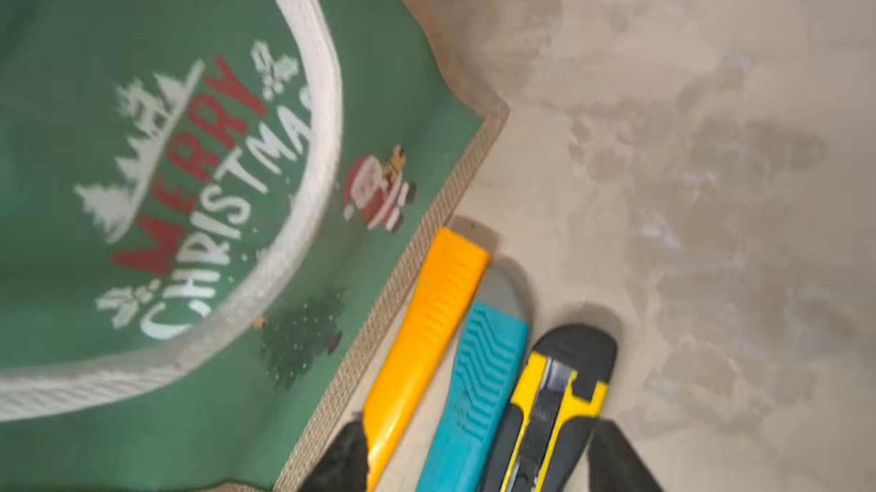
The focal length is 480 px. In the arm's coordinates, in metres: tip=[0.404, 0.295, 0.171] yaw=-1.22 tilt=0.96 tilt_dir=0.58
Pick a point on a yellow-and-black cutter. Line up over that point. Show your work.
Yellow-and-black cutter: pixel (565, 378)
Going straight down, the gripper lands at: (582, 450)
Offset right in the picture ≈ -0.003 m
Offset up in the picture ≈ 0.027 m
Picture right, in the arm's axes = (cos(yaw), sin(yaw)) = (cos(-1.22), sin(-1.22)) = (0.344, -0.939)
Picture up, in the arm's axes = (-sin(yaw), cos(yaw)) = (0.939, 0.344)
Move = offset right × picture right + offset up × picture up = -0.003 × (0.344, -0.939) + 0.027 × (0.939, 0.344) = (0.024, 0.012) m
New position = tip + move = (0.404, 0.295) + (0.024, 0.012) = (0.428, 0.307) m
Length of the move = √(0.024² + 0.012²) = 0.027 m
Lined up before the move (within 0.02 m)? 0.027 ≥ 0.02, so no
